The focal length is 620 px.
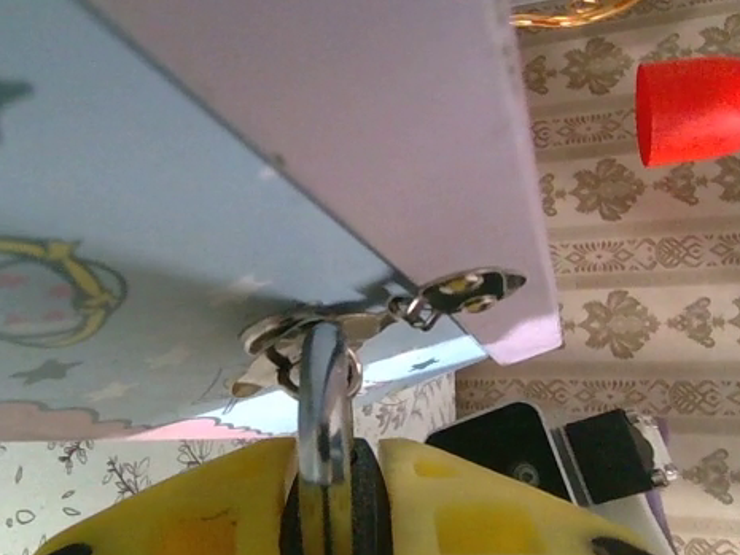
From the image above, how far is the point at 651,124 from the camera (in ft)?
1.543

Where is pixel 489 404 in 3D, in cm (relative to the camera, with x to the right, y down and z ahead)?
(12.3, 13.1, 65.9)

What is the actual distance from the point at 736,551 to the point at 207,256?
2.177ft

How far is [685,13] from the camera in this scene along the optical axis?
2.165 feet

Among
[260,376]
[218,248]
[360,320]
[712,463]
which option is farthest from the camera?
[712,463]

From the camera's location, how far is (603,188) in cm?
65.9

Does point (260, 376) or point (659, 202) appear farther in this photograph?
point (659, 202)

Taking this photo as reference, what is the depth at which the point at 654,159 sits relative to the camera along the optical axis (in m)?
0.492

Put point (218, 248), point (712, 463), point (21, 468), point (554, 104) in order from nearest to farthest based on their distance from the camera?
point (218, 248)
point (21, 468)
point (712, 463)
point (554, 104)

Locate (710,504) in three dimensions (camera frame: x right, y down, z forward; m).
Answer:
(0.307, 0.205, 0.587)

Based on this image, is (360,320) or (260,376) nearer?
(360,320)

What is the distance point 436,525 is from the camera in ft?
0.231

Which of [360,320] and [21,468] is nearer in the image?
[360,320]

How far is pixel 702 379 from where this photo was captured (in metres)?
0.604

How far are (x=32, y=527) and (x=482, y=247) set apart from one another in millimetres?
125

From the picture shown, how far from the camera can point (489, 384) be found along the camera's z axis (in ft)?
2.176

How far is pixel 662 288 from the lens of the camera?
2.056 ft

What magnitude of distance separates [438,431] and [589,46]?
0.616 meters

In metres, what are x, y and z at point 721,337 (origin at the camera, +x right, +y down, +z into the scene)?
(0.330, 0.056, 0.605)

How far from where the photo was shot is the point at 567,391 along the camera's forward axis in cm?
63.9

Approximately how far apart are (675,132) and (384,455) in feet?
1.527

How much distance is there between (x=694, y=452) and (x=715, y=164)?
279 mm
